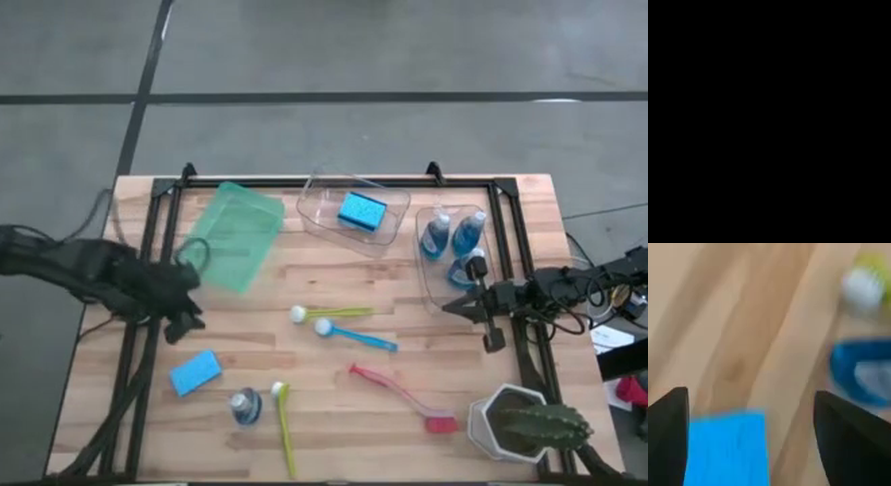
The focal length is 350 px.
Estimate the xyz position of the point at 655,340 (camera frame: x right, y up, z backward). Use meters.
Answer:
(-0.072, 0.015, -0.213)

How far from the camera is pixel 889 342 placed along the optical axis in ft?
0.879

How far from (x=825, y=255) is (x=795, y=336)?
0.217 feet

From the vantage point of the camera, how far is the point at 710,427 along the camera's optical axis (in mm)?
223

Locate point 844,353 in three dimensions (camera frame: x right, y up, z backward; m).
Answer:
(0.057, 0.009, -0.282)

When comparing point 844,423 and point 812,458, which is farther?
point 812,458

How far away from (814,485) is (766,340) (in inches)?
4.68

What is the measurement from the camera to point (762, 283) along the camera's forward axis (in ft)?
0.809

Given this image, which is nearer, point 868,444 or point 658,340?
point 868,444

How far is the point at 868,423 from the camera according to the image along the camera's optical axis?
3.40 inches

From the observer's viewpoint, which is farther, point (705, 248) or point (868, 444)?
point (705, 248)

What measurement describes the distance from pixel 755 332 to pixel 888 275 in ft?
0.426

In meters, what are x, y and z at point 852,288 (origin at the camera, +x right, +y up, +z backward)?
(0.064, 0.060, -0.284)

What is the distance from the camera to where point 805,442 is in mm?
275

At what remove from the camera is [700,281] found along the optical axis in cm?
22.4

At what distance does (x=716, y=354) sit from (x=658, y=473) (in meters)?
0.167

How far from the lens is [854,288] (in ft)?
0.937

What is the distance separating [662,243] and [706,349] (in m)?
0.073

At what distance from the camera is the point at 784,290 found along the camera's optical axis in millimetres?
255

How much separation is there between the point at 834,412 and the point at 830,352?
0.190 meters

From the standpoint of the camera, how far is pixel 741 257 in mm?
237
